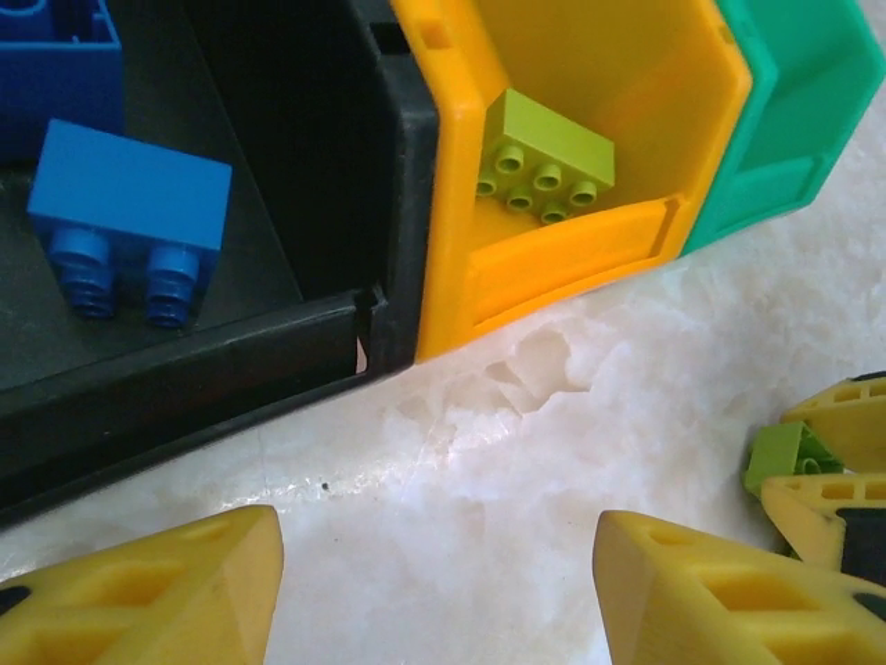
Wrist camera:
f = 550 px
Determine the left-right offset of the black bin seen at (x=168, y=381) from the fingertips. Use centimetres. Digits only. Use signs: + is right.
-5.1
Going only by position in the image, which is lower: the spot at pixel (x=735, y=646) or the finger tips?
the spot at pixel (x=735, y=646)
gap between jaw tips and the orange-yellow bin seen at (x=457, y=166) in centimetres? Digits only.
7.0
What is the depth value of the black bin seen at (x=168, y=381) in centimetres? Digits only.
10.3
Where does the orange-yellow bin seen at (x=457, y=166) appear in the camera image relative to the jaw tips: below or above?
above
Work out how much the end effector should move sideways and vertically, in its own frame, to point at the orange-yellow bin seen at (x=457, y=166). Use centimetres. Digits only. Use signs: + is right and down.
(0.4, -5.5)
